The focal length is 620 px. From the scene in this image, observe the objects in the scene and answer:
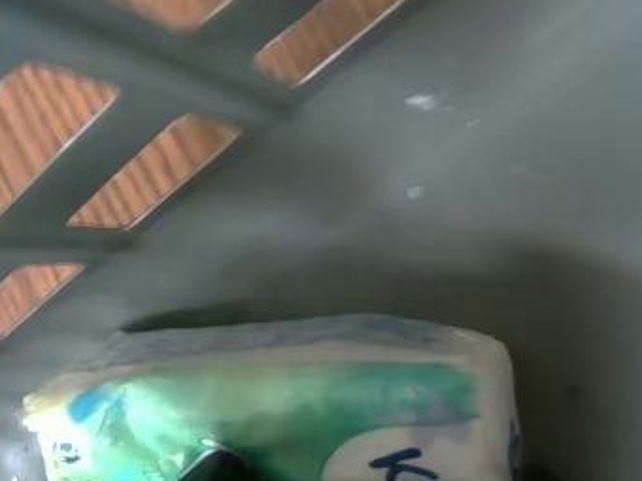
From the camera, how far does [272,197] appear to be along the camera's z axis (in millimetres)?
110

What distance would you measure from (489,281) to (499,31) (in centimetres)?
3.9

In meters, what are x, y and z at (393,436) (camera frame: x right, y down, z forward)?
(0.010, 0.026, 0.078)

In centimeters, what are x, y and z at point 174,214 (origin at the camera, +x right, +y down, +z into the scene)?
(-2.7, -0.5, 11.8)

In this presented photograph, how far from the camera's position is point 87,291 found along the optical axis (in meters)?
0.125

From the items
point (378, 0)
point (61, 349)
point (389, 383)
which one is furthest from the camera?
point (61, 349)

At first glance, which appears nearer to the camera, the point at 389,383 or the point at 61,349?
the point at 389,383

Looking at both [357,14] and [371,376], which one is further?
[357,14]

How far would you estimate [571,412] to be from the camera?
93 millimetres

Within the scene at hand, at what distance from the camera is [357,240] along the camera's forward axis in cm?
10.5

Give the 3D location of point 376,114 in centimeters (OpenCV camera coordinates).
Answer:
(0.9, -2.1, 10.2)

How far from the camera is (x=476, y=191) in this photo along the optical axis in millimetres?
96

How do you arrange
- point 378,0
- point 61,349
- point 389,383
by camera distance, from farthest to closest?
1. point 61,349
2. point 378,0
3. point 389,383

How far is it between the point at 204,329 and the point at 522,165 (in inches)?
2.37

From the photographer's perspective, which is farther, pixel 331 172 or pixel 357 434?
pixel 331 172

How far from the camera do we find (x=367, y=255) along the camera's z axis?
10.5cm

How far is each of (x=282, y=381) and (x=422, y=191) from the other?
38 millimetres

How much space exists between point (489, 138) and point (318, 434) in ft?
0.170

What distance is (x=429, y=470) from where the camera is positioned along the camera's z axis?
7.6cm

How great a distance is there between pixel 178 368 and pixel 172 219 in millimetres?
35

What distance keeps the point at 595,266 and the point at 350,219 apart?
4.1 centimetres

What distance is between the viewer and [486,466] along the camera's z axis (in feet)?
0.246

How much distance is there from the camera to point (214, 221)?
115mm
